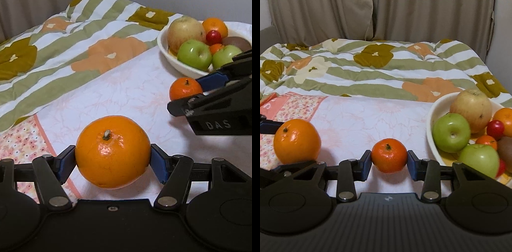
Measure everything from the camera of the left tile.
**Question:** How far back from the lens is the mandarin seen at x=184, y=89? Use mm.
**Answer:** Roughly 187mm

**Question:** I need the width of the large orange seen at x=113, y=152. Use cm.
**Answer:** Roughly 5.6cm

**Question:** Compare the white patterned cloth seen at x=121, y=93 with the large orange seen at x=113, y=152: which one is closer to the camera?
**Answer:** The large orange

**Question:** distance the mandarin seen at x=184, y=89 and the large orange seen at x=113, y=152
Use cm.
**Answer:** Roughly 11.3cm

